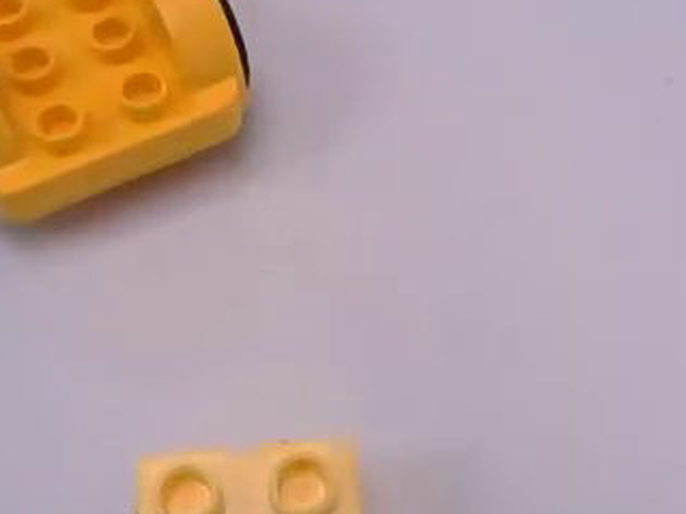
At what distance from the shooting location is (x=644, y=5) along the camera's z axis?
0.657 feet

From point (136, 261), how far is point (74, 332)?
1.8cm

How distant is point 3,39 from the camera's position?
0.16m

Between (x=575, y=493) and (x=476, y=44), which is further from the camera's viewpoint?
(x=476, y=44)

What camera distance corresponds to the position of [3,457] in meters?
0.14

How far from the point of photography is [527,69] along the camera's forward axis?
18.9 centimetres

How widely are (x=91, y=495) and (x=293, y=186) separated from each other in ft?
0.23

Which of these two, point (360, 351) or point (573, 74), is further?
point (573, 74)

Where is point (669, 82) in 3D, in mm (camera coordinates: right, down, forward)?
(71, -38, 188)

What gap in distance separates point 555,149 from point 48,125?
0.10 meters

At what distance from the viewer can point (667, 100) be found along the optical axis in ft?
0.61

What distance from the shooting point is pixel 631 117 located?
183 mm

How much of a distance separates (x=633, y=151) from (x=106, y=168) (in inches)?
4.18

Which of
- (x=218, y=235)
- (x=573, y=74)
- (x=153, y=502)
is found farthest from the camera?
(x=573, y=74)

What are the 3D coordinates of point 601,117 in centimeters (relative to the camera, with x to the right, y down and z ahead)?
(5.5, -3.0, 18.3)

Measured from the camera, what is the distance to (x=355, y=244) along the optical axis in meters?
0.17

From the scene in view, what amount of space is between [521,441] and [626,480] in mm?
18

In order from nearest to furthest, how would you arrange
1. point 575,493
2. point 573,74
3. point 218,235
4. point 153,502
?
point 153,502 → point 575,493 → point 218,235 → point 573,74

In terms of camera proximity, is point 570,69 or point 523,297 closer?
point 523,297

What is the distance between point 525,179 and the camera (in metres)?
0.17

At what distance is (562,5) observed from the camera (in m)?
0.20

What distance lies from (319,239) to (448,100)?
4.5 centimetres

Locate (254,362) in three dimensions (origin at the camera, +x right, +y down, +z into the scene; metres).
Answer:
(-0.016, 0.019, 0.151)
